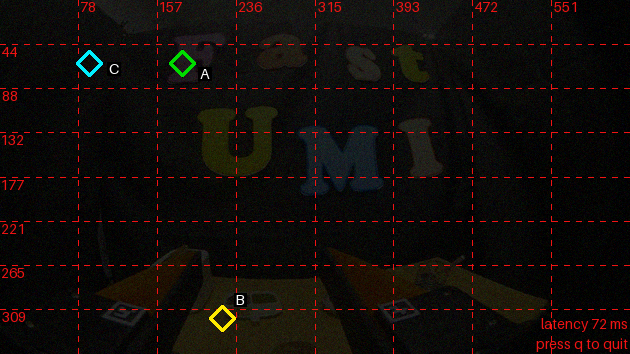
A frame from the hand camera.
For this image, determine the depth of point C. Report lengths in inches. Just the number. 21.4
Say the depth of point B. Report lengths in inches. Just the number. 19.5
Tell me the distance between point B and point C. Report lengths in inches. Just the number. 48.7
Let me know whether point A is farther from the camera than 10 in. yes
